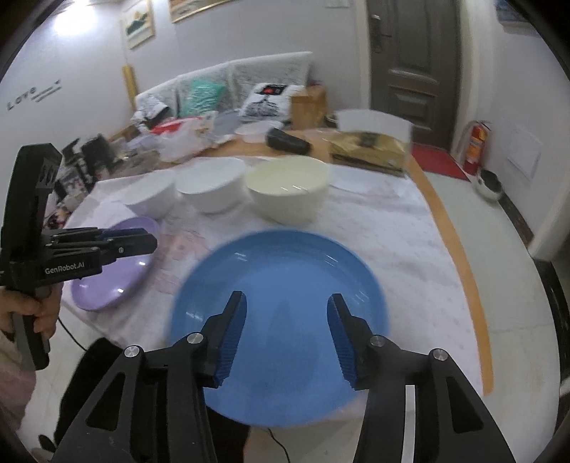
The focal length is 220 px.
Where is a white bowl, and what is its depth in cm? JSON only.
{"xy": [284, 179], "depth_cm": 34.2}
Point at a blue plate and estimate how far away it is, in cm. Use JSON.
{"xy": [285, 378], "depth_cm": 16.2}
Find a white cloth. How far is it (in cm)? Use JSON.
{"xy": [377, 214], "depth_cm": 31.1}
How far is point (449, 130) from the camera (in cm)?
144.0
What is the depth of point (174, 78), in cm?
146.2
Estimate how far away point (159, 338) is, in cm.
19.9
